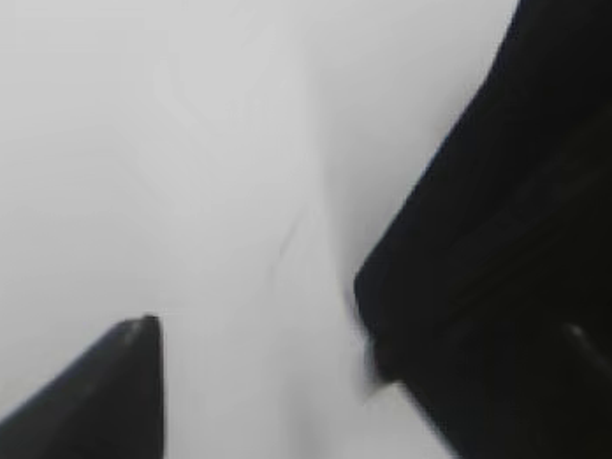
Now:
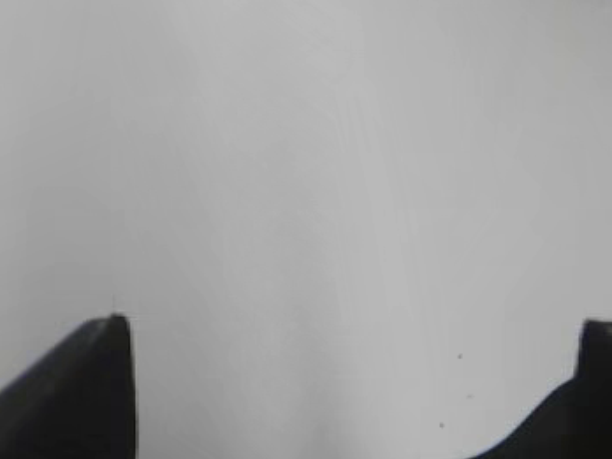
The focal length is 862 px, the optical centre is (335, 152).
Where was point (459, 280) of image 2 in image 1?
out of view
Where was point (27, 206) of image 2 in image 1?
out of view
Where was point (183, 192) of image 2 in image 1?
out of view
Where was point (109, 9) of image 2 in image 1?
out of view
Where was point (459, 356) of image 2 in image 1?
out of view
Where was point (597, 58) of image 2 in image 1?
out of view
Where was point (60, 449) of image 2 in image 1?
on the gripper
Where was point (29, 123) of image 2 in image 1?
out of view
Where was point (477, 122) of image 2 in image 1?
out of view
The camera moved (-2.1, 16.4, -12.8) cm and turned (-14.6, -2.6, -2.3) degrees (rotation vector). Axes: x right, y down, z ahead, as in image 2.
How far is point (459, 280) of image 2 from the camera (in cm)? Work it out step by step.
Match in image 1: out of view, so can't triangulate
Depth ≈ 34.6 cm
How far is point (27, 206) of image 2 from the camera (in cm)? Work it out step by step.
Match in image 1: out of view, so can't triangulate
Depth ≈ 34.7 cm
